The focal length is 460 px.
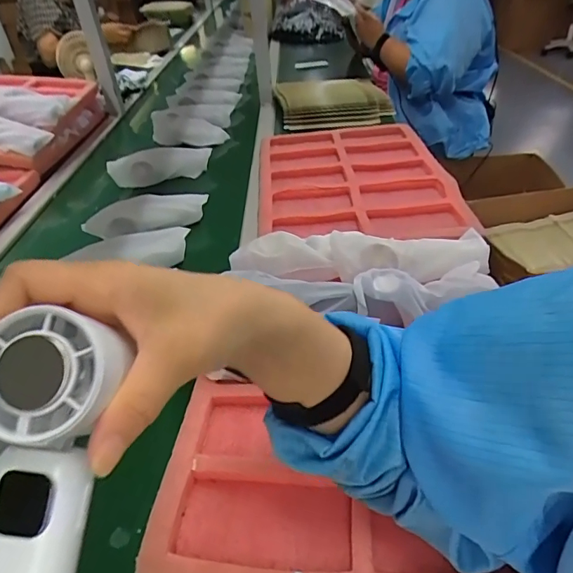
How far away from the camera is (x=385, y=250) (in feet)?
1.814

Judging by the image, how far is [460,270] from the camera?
0.538 metres

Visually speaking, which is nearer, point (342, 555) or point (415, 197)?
point (342, 555)

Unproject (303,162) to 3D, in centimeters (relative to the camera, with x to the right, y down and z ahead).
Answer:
(3.3, -24.6, 91.3)

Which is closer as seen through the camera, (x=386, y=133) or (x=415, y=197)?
(x=415, y=197)

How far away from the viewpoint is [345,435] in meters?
0.310

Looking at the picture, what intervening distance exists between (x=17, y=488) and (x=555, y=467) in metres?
0.241

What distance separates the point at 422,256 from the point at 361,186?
298 millimetres

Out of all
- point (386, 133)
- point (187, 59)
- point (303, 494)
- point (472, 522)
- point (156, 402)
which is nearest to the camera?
point (156, 402)

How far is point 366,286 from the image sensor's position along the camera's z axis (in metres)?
0.501

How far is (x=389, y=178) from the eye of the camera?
32.69 inches

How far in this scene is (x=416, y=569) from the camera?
0.342 m

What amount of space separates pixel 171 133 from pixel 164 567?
918 millimetres

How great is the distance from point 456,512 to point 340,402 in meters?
0.094

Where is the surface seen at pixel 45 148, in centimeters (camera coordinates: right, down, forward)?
(-51.0, -29.3, 97.5)

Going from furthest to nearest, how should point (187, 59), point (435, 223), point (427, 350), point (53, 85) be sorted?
point (187, 59), point (53, 85), point (435, 223), point (427, 350)

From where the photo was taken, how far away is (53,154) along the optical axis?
39.79 inches

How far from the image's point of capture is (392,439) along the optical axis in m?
0.311

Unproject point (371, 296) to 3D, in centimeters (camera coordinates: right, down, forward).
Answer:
(9.2, 1.1, 50.0)

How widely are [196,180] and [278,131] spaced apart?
0.237m

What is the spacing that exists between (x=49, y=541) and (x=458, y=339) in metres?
0.244

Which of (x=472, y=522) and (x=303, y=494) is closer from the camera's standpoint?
(x=472, y=522)

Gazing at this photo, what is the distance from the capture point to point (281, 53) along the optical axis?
5.125 ft
